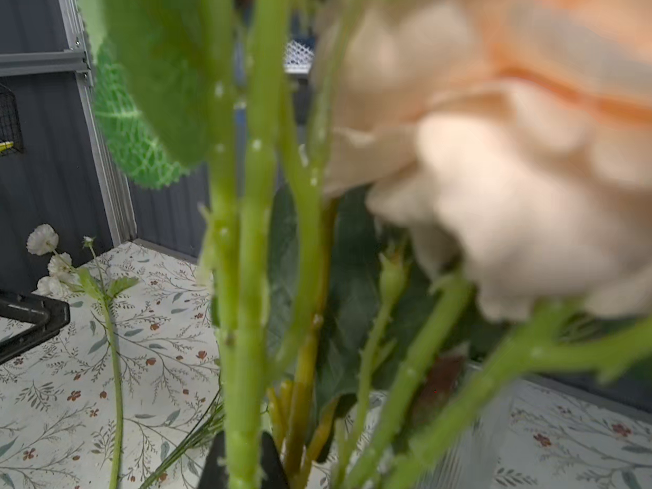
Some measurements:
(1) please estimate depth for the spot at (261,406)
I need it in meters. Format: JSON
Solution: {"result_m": 0.068}
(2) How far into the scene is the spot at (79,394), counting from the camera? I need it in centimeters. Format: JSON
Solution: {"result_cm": 40.5}
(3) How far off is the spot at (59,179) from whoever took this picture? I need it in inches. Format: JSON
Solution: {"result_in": 25.0}
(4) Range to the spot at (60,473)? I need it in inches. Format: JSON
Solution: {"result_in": 12.8}
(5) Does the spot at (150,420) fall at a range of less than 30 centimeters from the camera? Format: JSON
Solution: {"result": false}
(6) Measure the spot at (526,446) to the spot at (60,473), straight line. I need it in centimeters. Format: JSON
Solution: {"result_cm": 51.0}
